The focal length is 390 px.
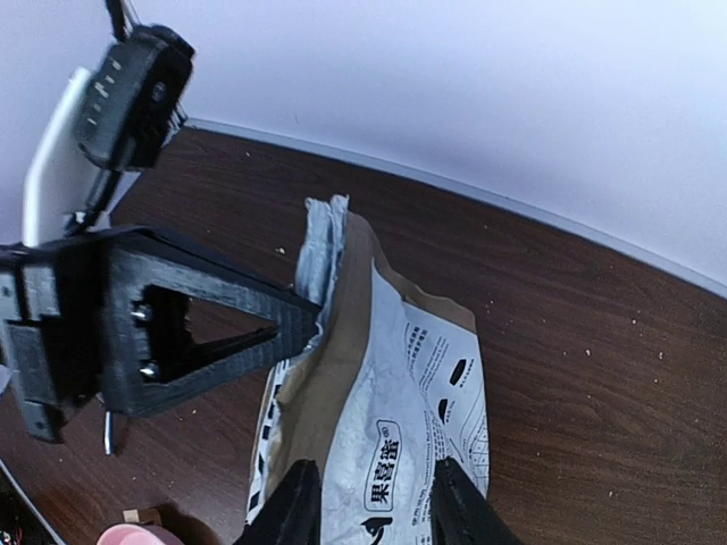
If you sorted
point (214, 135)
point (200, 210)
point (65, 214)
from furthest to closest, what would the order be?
1. point (214, 135)
2. point (200, 210)
3. point (65, 214)

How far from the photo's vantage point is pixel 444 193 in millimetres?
538

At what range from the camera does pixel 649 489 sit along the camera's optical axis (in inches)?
12.45

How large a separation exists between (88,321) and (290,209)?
45.0 centimetres

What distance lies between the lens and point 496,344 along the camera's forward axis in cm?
42.6

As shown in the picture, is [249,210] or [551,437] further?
[249,210]

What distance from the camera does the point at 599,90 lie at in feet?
1.112

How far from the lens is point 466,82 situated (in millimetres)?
415

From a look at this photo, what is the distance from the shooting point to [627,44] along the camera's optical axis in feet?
0.919

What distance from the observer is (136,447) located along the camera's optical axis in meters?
0.387

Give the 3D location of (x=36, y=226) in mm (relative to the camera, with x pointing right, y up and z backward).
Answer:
(-121, 16, -104)

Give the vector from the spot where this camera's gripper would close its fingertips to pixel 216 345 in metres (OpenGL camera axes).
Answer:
(-0.063, 0.024, -0.052)

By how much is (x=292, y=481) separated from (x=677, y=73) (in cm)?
46.0

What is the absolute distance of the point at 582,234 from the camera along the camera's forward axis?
0.495 meters

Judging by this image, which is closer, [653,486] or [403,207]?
[653,486]

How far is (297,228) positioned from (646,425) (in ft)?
1.730

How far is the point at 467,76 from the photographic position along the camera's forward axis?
40.6 centimetres

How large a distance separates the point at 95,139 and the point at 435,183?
492mm

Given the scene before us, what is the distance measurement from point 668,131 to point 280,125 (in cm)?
58.2

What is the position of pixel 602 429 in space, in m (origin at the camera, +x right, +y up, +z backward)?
(0.269, -0.183, -0.361)

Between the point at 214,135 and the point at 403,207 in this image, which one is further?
the point at 214,135

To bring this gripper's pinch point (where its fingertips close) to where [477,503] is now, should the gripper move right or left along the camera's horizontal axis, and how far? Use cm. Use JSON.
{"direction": "right", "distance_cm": 2.1}

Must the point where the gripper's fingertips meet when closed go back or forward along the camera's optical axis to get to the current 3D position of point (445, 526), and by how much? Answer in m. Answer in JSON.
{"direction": "back", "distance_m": 0.018}

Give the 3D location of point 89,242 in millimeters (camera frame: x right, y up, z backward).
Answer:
(-92, 9, -103)

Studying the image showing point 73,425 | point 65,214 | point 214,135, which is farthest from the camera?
point 214,135

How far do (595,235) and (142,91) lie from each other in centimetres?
56.1

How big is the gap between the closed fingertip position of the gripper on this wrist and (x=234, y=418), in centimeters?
36.9
